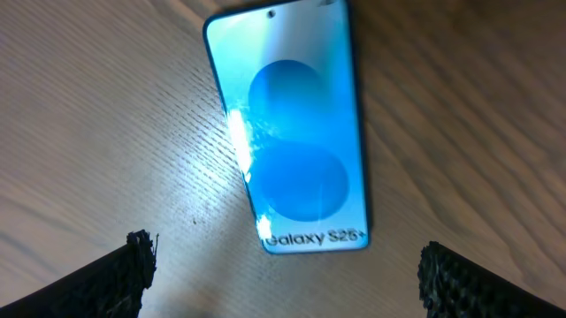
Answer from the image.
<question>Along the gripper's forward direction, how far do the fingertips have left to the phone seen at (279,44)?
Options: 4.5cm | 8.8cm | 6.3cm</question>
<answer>8.8cm</answer>
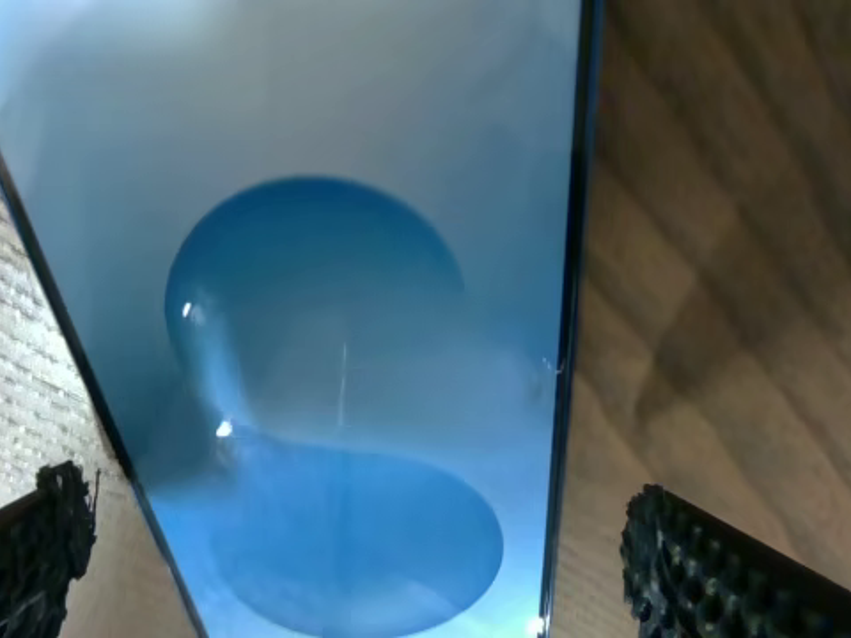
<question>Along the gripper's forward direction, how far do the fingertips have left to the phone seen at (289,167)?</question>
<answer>0.6cm</answer>
